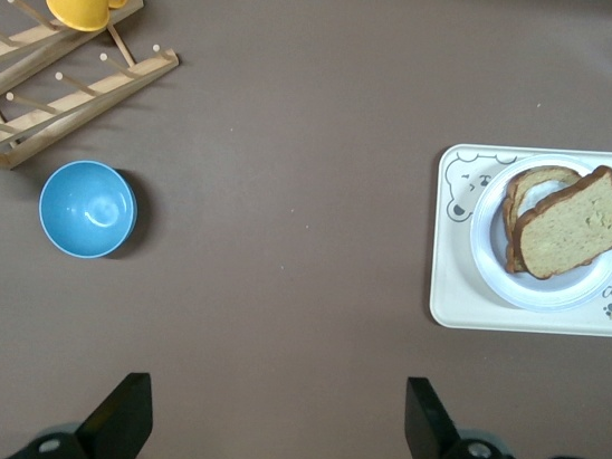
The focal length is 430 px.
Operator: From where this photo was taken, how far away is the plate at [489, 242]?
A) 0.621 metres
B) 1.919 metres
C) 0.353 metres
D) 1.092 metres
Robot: A)
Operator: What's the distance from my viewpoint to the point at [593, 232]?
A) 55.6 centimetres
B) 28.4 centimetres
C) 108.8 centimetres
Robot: A)
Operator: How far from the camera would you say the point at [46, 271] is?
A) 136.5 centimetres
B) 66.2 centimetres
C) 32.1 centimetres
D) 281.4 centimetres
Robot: B)
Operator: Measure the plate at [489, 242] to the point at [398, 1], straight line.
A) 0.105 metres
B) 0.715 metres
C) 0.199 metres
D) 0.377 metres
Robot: D)
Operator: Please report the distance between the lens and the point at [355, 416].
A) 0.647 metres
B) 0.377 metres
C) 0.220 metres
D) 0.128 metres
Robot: A)
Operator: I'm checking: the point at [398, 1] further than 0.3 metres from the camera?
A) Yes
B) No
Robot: A)
